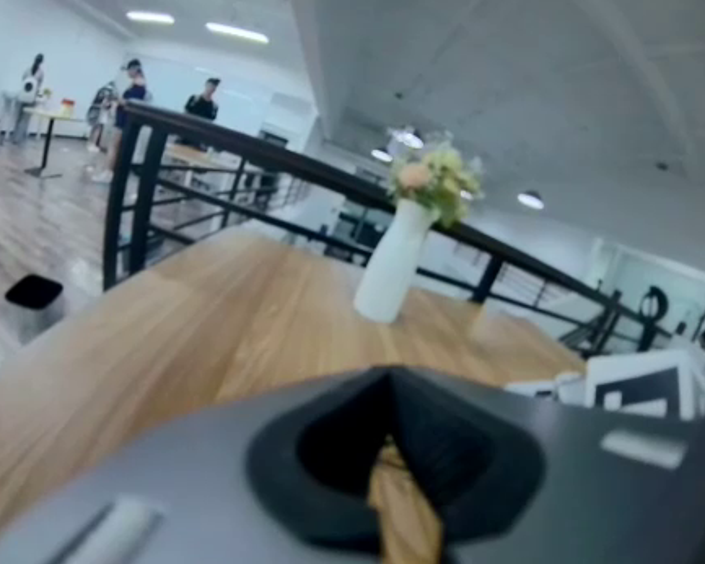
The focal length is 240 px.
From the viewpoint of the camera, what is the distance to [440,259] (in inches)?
292.71

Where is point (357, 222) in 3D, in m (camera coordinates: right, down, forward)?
(0.133, -1.824, 7.384)

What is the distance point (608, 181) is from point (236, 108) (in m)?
7.824

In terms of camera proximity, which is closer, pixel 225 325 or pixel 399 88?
pixel 225 325

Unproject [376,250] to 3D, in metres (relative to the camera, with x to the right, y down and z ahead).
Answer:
(0.047, -0.061, 0.468)

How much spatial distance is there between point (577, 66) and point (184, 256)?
3980mm

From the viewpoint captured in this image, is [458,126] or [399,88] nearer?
[399,88]

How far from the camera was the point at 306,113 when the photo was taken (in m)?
4.249

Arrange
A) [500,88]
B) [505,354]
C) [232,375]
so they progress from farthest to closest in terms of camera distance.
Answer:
1. [500,88]
2. [505,354]
3. [232,375]

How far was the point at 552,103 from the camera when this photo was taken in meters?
2.344

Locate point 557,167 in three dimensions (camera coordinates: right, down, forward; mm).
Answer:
(4493, -2420, 3890)

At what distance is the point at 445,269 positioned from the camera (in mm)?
7327

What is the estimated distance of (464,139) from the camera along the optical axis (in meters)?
4.658

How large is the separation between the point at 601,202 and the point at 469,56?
439.7cm

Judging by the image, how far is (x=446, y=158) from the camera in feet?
1.129

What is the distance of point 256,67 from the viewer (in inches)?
142.25

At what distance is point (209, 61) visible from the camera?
3419mm

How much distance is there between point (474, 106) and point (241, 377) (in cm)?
499.2

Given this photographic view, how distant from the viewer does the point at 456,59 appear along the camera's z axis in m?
2.394

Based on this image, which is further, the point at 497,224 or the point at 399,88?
the point at 497,224

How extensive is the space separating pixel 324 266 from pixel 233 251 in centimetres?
23.1

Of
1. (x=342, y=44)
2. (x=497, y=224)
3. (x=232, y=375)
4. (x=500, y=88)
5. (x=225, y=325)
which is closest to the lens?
(x=232, y=375)

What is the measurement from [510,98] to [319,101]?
10.151ft
